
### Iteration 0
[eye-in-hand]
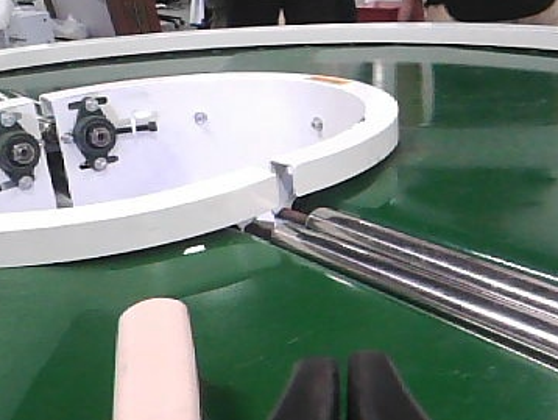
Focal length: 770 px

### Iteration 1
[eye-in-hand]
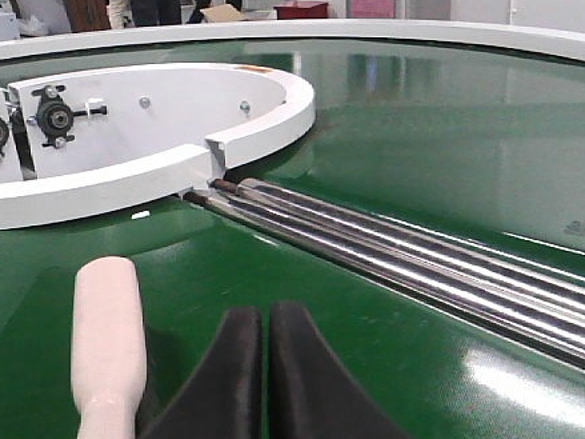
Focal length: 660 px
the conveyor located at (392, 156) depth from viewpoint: 30 inches
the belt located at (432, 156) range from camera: 29 inches
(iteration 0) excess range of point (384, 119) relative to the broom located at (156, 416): 20 inches
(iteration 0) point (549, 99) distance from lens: 41 inches
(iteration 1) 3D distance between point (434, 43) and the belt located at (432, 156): 29 inches
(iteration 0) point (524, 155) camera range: 32 inches
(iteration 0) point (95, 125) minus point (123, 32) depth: -39 inches
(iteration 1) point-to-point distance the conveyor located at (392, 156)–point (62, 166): 25 inches
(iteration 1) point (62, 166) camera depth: 45 inches
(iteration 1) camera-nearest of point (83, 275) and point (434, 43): point (83, 275)
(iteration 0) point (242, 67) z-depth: 59 inches
